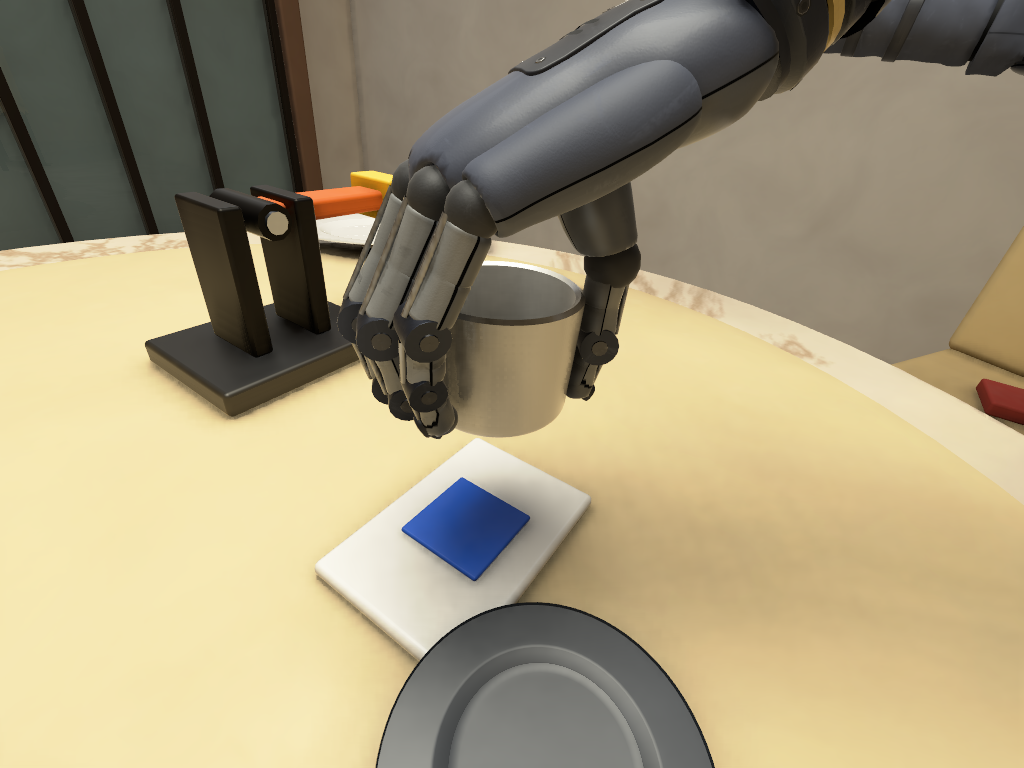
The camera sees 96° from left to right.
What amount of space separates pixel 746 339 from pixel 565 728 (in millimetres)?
451

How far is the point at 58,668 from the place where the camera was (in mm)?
184

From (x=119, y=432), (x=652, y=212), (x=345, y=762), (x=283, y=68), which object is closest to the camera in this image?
(x=345, y=762)

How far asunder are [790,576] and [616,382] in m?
0.197

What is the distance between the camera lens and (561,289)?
0.682 feet

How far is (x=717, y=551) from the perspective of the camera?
0.848 feet

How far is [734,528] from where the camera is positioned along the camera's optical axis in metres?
0.274

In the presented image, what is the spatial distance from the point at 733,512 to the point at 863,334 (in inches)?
100.04

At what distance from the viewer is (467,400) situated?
183 mm

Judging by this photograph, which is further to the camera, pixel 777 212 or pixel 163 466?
pixel 777 212

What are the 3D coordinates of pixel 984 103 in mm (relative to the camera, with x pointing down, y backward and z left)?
(-1056, -1742, -1779)

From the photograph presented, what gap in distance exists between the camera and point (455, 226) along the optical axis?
0.115m

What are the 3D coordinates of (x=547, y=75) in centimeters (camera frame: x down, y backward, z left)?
(-8.0, -11.9, -0.9)

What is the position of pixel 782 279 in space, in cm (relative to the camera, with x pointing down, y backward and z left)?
(-53.2, -235.4, -137.6)

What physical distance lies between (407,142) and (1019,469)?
3678 mm

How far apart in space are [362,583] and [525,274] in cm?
16.4

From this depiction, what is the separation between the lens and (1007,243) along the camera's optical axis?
185.5cm

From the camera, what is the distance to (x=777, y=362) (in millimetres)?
462

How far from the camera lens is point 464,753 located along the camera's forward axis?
0.155 metres

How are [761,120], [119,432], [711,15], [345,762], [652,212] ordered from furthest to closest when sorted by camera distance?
[652,212] → [761,120] → [119,432] → [345,762] → [711,15]

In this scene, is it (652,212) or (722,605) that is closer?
(722,605)

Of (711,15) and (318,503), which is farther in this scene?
(318,503)

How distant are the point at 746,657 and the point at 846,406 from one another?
28.5 centimetres
